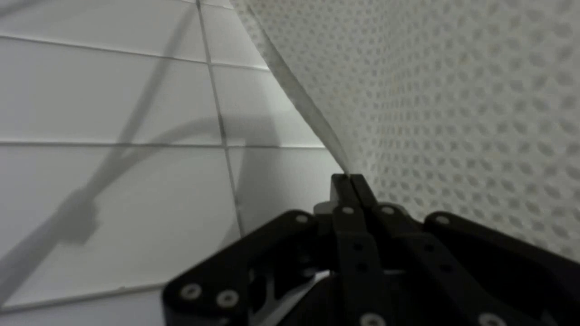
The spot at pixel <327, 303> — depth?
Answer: 0.084 m
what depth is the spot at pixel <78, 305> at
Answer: 0.127 m
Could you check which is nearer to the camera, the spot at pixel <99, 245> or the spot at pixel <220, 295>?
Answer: the spot at pixel <220, 295>
